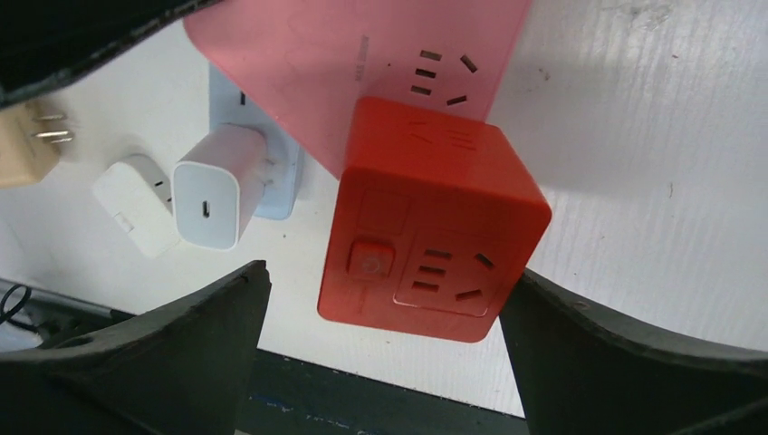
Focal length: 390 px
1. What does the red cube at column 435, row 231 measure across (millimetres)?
About 57 mm.
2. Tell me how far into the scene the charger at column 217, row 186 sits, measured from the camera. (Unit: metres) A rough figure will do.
About 0.16 m.
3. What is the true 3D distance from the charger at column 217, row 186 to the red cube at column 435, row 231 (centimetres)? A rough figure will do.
About 9 cm.
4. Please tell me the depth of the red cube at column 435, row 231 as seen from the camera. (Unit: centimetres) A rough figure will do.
About 11 cm.
